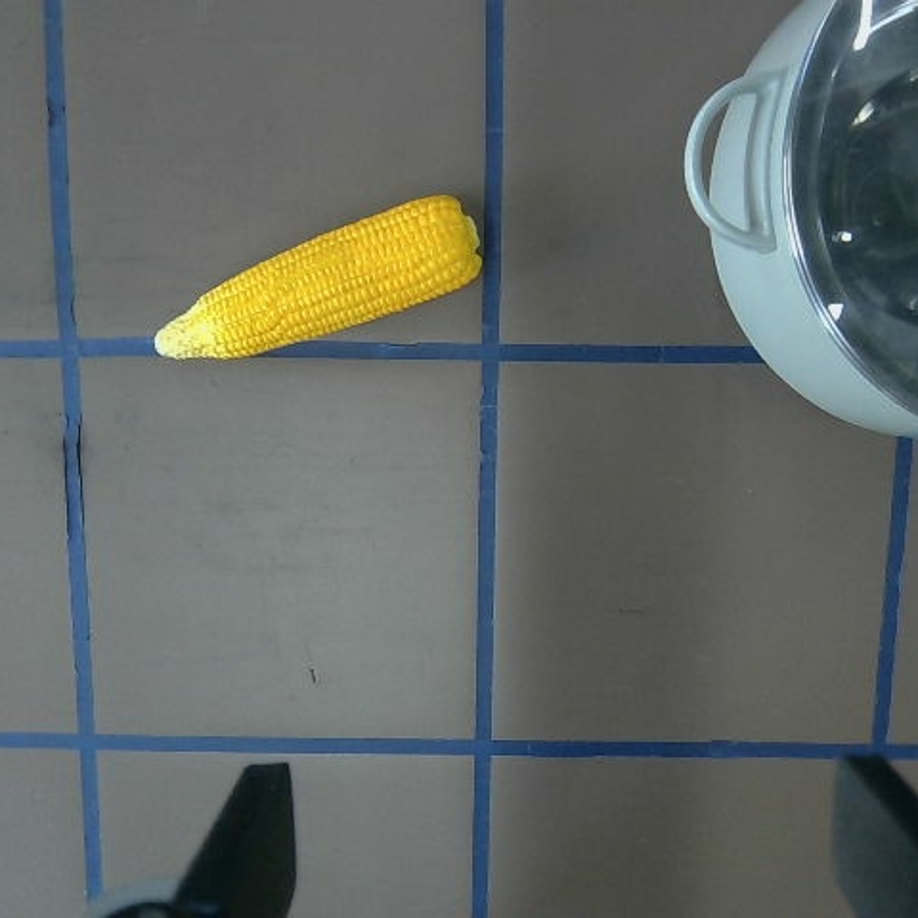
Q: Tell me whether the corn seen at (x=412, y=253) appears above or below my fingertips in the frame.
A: The corn seen at (x=412, y=253) appears above the fingertips in the frame.
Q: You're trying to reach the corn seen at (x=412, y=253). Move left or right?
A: Should be left.
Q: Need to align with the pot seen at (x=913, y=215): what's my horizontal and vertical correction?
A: Needs 0.197 m to the right and 0.149 m up to point at the pot seen at (x=913, y=215).
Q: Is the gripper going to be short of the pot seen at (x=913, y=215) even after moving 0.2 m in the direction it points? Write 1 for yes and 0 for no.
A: 1
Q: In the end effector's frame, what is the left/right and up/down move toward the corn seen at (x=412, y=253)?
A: The sideways and vertical offset from the gripper's axis to the corn seen at (x=412, y=253) is 0.051 m to the left and 0.133 m up.
